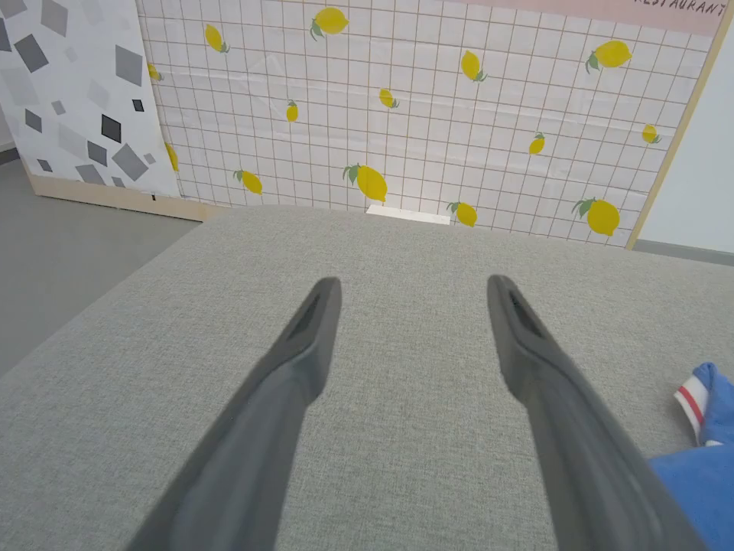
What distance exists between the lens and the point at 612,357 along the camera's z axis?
0.853ft

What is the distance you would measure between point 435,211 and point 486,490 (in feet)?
2.522

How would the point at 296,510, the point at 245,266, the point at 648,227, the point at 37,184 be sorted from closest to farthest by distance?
the point at 296,510 → the point at 245,266 → the point at 648,227 → the point at 37,184

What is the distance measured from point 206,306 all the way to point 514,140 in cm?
70.7

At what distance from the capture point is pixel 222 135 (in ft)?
3.030

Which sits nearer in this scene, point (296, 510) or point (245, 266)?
point (296, 510)

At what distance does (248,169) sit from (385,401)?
2.825 ft

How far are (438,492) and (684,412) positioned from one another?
170mm

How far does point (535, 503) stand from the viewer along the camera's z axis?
18.4cm

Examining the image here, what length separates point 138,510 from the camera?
0.192 metres

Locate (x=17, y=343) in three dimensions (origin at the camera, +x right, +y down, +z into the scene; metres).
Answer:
(-0.649, 0.126, 0.728)

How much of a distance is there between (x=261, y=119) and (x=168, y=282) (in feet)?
2.133

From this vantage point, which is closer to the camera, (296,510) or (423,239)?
(296,510)

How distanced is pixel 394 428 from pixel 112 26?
1.052m

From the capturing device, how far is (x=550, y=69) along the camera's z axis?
0.681 meters

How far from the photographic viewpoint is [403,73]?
0.751 m

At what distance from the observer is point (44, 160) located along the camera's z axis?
109.0 cm

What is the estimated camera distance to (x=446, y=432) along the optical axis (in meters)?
0.216

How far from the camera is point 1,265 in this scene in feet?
3.002

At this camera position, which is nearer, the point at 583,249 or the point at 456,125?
the point at 583,249

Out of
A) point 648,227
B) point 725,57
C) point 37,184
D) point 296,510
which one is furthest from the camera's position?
point 37,184

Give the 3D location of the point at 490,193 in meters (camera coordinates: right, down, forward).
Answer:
(0.285, -0.190, 0.847)

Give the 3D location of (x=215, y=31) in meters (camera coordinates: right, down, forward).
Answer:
(-0.322, -0.517, 0.793)
